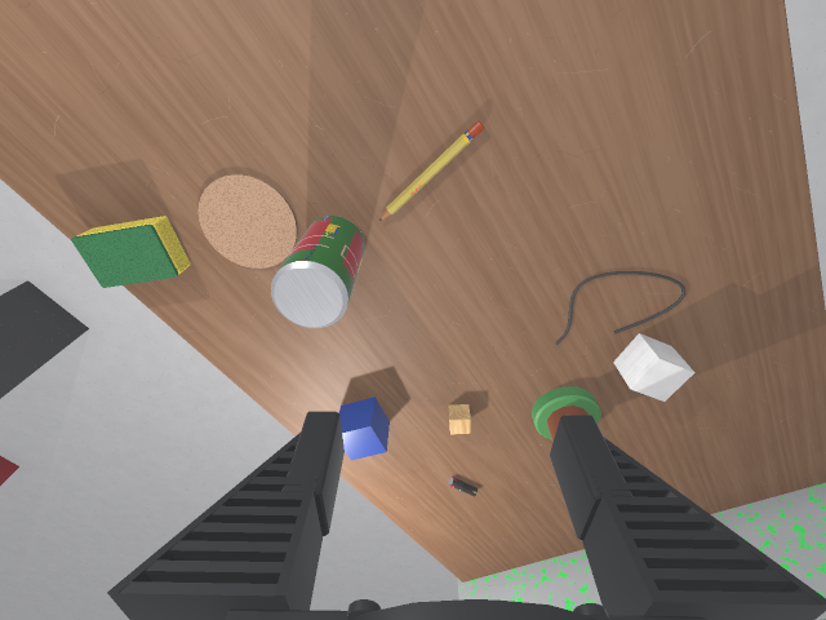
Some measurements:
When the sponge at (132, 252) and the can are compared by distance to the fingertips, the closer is the can.
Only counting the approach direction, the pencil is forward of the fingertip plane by 323mm.
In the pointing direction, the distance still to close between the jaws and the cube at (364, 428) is 279mm.
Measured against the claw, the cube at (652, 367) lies right.
